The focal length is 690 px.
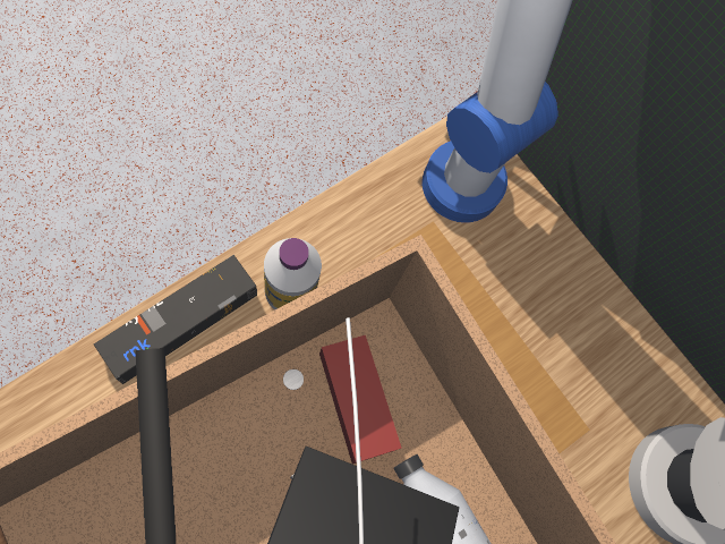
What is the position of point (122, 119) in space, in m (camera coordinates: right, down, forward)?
(-0.625, -0.397, 1.769)

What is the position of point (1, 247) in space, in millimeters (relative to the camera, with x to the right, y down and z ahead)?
(-868, -58, 1624)

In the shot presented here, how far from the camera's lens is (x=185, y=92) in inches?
71.52

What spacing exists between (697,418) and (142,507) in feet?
2.122

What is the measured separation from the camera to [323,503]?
60.5 cm

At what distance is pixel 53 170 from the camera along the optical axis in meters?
1.702

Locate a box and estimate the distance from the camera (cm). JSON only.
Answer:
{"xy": [178, 317], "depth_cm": 75.0}

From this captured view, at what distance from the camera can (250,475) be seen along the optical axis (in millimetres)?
743

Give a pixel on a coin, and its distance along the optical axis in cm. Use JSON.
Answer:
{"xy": [293, 379], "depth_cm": 78.0}

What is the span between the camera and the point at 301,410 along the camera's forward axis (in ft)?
2.532

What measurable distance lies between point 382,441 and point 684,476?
0.322 metres

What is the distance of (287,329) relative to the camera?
0.675 meters

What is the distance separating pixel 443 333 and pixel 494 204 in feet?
0.708

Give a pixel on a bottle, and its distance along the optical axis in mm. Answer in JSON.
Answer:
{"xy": [290, 271], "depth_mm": 702}

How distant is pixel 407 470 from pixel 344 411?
89mm

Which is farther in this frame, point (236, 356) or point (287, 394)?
point (287, 394)

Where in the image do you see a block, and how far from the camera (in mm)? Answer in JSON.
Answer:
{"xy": [368, 399], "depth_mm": 746}

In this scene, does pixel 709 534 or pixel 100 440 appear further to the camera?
pixel 709 534

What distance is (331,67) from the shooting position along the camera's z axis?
1.897m

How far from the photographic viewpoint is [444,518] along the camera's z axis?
0.623 m

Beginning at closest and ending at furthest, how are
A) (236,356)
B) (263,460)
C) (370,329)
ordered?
(236,356) → (263,460) → (370,329)
